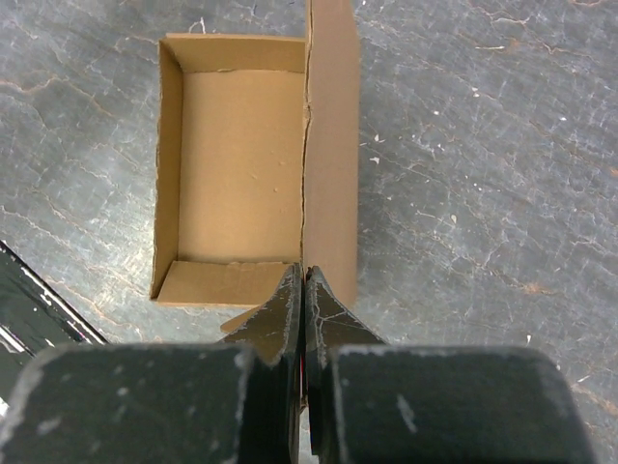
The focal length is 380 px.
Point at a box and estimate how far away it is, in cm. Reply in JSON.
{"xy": [258, 147], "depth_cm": 40.8}
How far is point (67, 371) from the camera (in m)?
0.033
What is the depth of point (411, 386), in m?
0.032
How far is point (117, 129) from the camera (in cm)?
41.6
